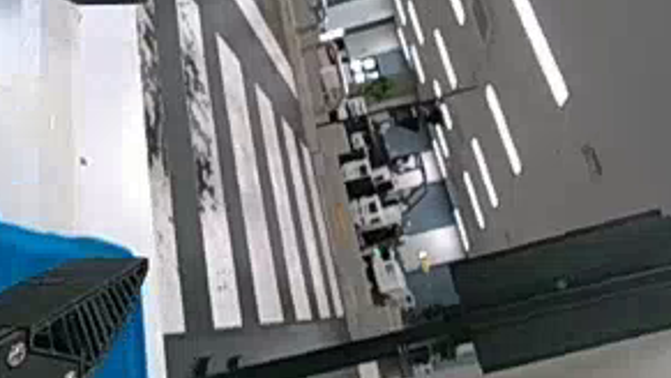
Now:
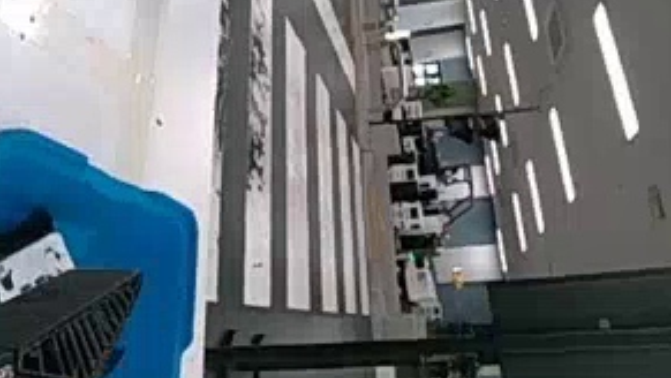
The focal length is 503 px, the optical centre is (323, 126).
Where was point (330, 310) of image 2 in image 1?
[304, 317]
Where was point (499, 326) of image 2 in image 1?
[466, 303]
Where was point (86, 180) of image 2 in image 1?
[0, 239]
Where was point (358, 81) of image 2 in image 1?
[298, 86]
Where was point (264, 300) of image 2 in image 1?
[234, 321]
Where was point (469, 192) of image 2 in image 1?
[422, 178]
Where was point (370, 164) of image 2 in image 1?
[322, 166]
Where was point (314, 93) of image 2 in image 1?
[256, 104]
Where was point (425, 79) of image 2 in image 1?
[364, 74]
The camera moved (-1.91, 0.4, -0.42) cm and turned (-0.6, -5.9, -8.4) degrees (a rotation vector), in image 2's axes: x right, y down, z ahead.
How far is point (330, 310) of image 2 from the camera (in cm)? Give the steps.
Same point in image 1: (304, 317)
Lens distortion: small
With the camera's turn undone = (304, 317) rotated by (0.6, 5.9, 8.4) degrees = (328, 310)
Parallax in x = 328 - 330 = -2 px, too small to triangulate
Depth by eye ≈ 443.9 cm
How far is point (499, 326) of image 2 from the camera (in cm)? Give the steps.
Same point in image 1: (466, 303)
Lens distortion: small
With the camera's turn undone = (466, 303) rotated by (0.6, 5.9, 8.4) degrees = (495, 326)
Parallax in x = 495 - 499 = -4 px, too small to triangulate
Depth by eye ≈ 151.5 cm
